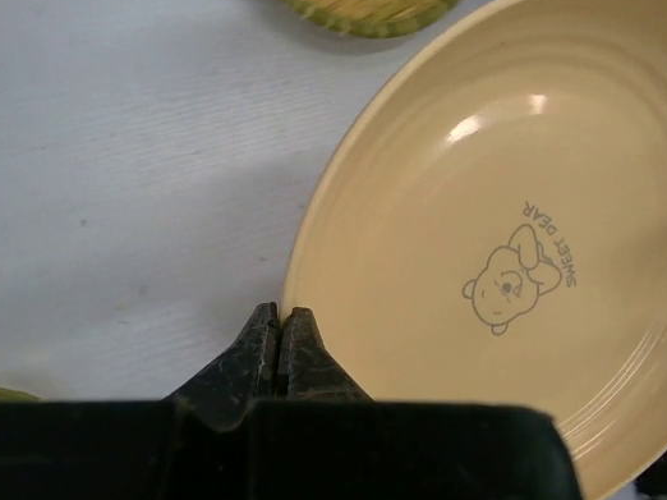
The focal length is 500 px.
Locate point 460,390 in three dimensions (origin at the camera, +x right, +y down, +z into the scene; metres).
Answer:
(0.047, 0.053, 0.190)

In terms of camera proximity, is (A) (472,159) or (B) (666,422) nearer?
(A) (472,159)

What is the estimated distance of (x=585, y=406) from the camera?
0.22 m

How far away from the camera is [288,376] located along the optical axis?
0.09 m

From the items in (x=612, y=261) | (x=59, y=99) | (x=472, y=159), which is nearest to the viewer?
(x=472, y=159)

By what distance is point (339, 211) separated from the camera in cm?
14.9

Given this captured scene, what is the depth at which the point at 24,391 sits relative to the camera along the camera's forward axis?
23.4cm

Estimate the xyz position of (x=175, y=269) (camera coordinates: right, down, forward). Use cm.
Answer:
(-8.4, 1.0, 26.1)

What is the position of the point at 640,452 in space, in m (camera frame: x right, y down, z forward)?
(0.126, 0.083, 0.210)

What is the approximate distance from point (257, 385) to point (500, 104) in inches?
5.01

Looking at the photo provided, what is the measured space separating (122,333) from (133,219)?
5.9 cm

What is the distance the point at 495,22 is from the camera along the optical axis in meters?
0.14

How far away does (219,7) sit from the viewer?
0.861 feet

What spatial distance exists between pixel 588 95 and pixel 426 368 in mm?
110

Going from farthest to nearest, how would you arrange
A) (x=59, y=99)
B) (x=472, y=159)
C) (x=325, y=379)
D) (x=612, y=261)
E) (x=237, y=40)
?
(x=237, y=40) > (x=59, y=99) > (x=612, y=261) > (x=472, y=159) > (x=325, y=379)

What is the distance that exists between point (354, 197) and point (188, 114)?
145 mm

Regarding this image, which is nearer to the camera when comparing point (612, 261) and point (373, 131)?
point (373, 131)

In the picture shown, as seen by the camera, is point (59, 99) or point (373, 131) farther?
point (59, 99)

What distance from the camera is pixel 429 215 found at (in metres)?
0.17

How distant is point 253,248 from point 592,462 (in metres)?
0.19

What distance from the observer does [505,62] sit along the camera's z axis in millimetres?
157

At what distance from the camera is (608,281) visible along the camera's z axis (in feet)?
0.68
